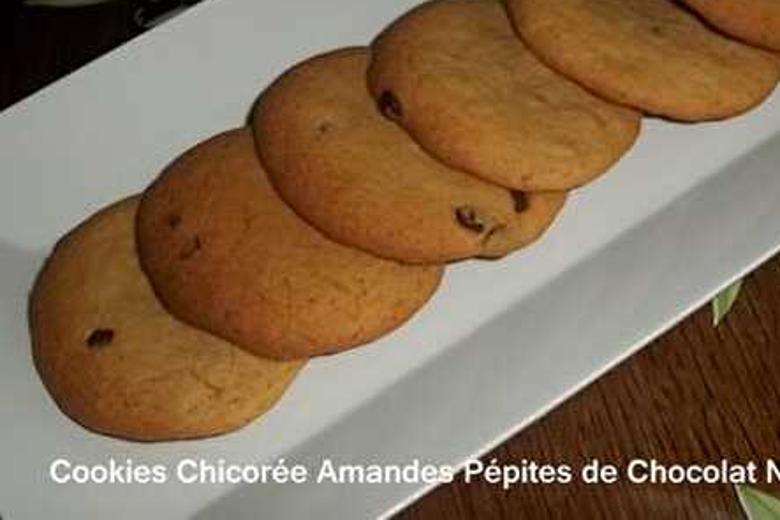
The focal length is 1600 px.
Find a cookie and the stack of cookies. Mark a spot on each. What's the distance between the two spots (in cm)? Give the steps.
Cookie: pixel (381, 171), depth ≈ 39.3 cm
Stack of cookies: pixel (426, 154), depth ≈ 40.1 cm
Offset across the image ≈ 1.2 cm
Depth offset = 40.1 - 39.3 = 0.8 cm
Distance = √(offset across the image² + depth offset²) = √(1.2² + 0.8²) = 1.4 cm
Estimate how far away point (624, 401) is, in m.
0.403
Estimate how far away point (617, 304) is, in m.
0.395
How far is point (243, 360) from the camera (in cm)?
38.8
